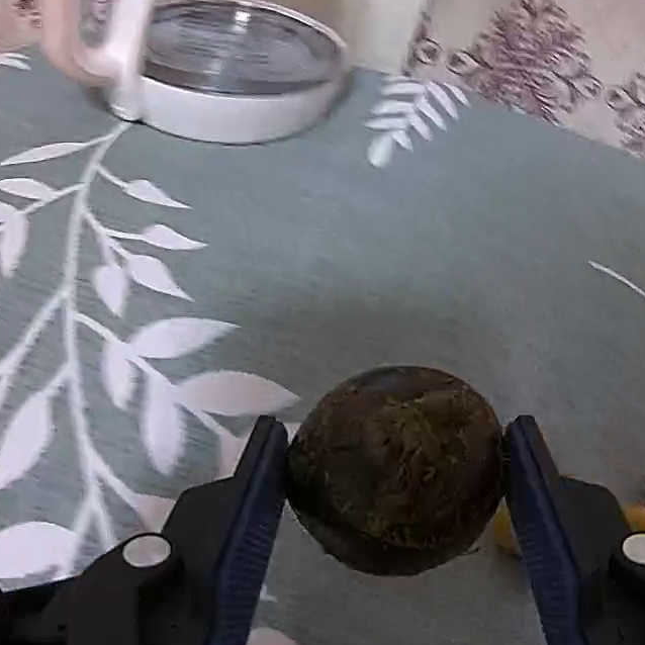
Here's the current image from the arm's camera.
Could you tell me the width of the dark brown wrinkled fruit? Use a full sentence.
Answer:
The dark brown wrinkled fruit measures 4.0 cm across.
